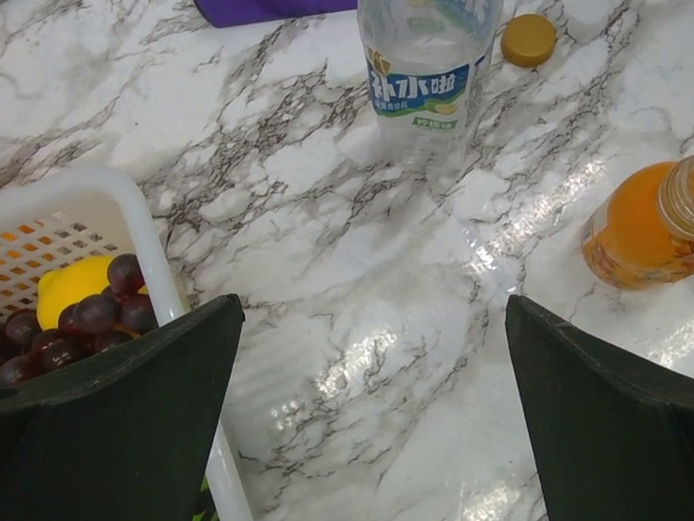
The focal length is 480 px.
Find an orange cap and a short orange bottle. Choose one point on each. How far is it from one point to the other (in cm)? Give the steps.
Orange cap: at (529, 34), depth ≈ 35.7 cm
Short orange bottle: at (670, 222), depth ≈ 22.8 cm
Gap in the image plane ≈ 15.2 cm
Depth gap = 35.7 - 22.8 = 12.9 cm
Distance = sqrt(gap in the image plane^2 + depth gap^2) = sqrt(15.2^2 + 12.9^2) = 19.9 cm
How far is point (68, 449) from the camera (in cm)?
7.0
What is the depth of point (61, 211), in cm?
26.7
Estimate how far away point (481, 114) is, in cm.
35.8
